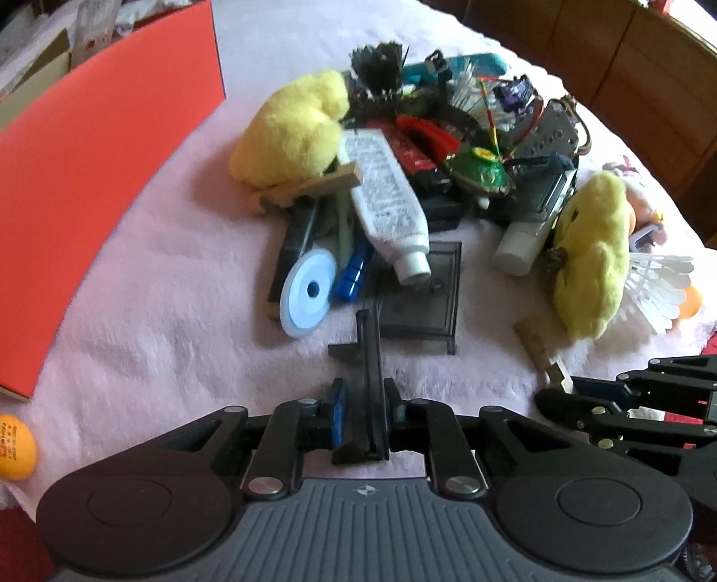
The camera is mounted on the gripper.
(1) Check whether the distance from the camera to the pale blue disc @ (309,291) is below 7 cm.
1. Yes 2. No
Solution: 2
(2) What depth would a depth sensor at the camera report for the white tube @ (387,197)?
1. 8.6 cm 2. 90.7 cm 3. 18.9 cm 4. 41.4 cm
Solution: 3
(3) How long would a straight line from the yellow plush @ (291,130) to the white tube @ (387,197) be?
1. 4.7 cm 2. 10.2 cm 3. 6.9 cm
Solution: 3
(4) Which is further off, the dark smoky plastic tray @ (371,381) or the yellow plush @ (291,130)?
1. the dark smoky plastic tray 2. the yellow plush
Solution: 2
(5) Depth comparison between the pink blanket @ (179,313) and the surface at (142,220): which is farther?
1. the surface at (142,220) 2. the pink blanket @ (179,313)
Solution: 1
